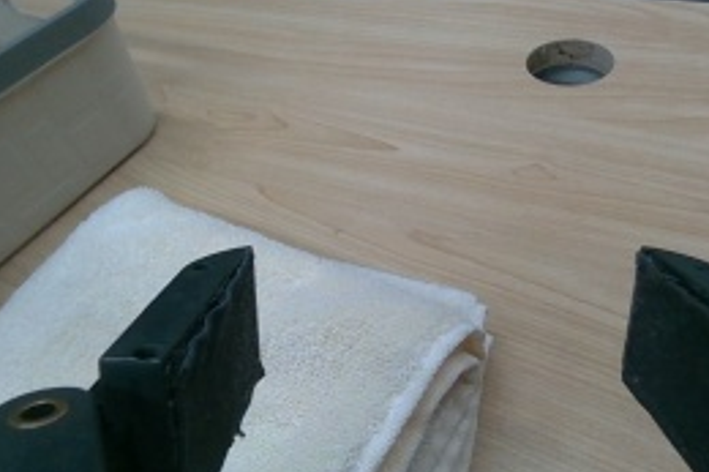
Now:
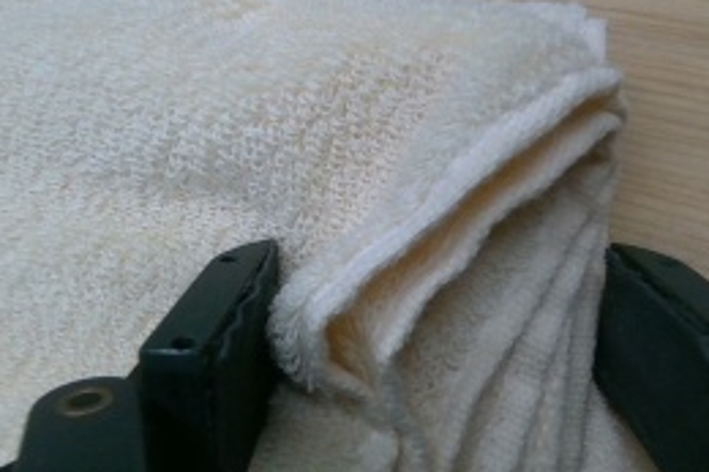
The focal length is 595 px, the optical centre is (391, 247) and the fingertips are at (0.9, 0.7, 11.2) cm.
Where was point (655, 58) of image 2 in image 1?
[513, 318]
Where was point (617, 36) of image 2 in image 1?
[494, 303]
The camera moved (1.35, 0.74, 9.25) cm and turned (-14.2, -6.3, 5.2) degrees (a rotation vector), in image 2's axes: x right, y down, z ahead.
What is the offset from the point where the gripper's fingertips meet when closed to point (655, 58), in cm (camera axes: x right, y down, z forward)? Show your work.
In image 1: (513, 318)
Lens distortion: small
Without the rotation = (513, 318) rotated by (14.2, 6.3, -5.2) degrees = (583, 155)
Parallax in y = 155 − 58 = 97 px
Pixels from centre = 155 − 247 = -92 px
Depth = (focal length × move down − pixels from centre × move ahead) ÷ parallax = (595 × 0.74 − (-92) × 9.25) ÷ 97 = (440.3 − (-851)) ÷ 97 = 1291.3 ÷ 97 = 13.3 cm
Right of the camera = (x − centre x) × depth ÷ focal length = (655 − 391) × 13.3 ÷ 595 = 5.9 cm
Down from the camera = (y − centre y) × depth ÷ focal length = (58 − 247) × 13.3 ÷ 595 = -4.2 cm
Offset = (right, down, depth) − fingertips = (5.9, -4.2, 13.3) − (0.9, 0.7, 11.2) = (5.0, -4.9, 2.1) cm
Between the fingers? no
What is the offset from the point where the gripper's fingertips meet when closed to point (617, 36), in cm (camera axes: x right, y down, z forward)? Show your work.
In image 1: (494, 303)
Lens distortion: small
Without the rotation = (494, 303) rotated by (14.2, 6.3, -5.2) degrees = (563, 141)
Parallax in y = 141 − 36 = 105 px
Pixels from centre = 141 − 247 = -106 px
Depth = (focal length × move down − pixels from centre × move ahead) ÷ parallax = (595 × 0.74 − (-106) × 9.25) ÷ 105 = (440.3 − (-980.5)) ÷ 105 = 1420.8 ÷ 105 = 13.5 cm
Right of the camera = (x − centre x) × depth ÷ focal length = (617 − 391) × 13.5 ÷ 595 = 5.1 cm
Down from the camera = (y − centre y) × depth ÷ focal length = (36 − 247) × 13.5 ÷ 595 = -4.8 cm
Offset = (right, down, depth) − fingertips = (5.1, -4.8, 13.5) − (0.9, 0.7, 11.2) = (4.2, -5.5, 2.3) cm
Between the fingers? no
